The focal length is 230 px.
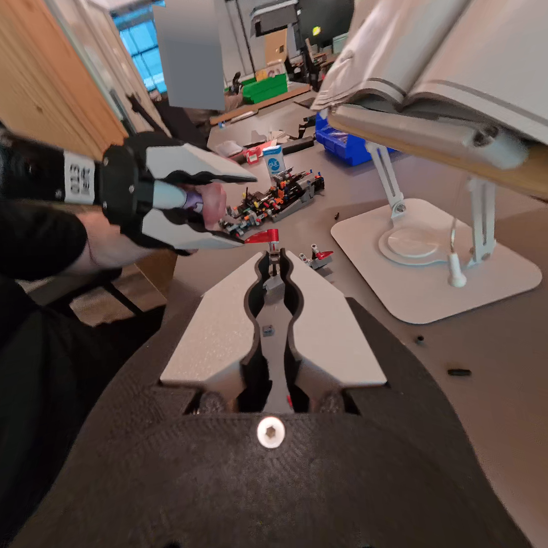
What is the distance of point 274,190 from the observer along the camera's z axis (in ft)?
1.642

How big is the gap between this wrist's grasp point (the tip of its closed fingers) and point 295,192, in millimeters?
380

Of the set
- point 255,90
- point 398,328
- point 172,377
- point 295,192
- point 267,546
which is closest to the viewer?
point 267,546

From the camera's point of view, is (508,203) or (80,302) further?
(80,302)

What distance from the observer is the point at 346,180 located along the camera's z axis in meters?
0.521

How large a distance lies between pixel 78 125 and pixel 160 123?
17.514 ft

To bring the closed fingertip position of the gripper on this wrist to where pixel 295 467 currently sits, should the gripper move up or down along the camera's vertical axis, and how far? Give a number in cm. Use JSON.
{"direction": "down", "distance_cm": 5.2}

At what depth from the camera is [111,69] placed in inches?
149.67

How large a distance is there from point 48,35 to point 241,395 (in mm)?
833

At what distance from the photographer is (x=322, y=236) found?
402 millimetres

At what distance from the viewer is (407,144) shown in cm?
20.4

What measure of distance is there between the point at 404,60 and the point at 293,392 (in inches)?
11.88

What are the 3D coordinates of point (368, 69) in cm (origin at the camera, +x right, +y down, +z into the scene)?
(8.7, -19.0, 21.4)

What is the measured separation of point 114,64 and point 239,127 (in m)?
4.370

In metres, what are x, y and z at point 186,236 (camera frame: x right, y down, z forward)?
(-0.073, -0.032, 0.192)

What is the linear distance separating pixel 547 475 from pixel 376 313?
0.523ft

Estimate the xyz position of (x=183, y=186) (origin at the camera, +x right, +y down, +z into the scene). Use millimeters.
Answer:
(-95, -92, 241)

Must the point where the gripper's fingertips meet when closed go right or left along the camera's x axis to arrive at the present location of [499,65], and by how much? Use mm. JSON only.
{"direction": "right", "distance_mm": 119}

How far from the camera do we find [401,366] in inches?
2.67

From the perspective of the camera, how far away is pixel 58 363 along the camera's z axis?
0.240 metres

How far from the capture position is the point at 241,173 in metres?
0.169

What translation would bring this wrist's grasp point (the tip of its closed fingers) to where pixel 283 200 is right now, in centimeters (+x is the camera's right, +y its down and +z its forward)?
(2.0, -14.4, 34.5)

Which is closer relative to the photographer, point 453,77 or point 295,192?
point 453,77

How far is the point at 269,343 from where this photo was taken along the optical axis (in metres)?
0.281

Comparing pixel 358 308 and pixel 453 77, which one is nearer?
pixel 358 308

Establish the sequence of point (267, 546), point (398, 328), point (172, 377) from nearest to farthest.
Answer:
point (267, 546)
point (172, 377)
point (398, 328)

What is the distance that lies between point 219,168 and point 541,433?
1.010ft
